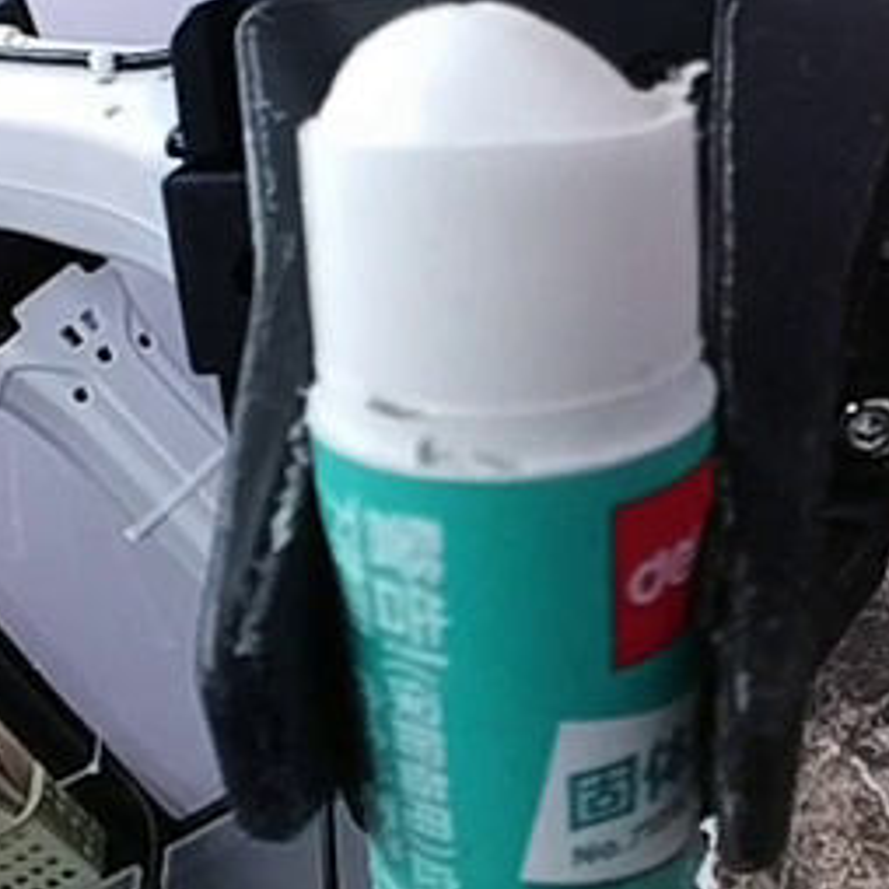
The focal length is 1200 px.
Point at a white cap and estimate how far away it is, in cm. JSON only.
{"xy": [505, 264], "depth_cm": 5.6}
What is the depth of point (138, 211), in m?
0.304
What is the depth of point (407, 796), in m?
0.068
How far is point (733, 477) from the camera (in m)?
0.068
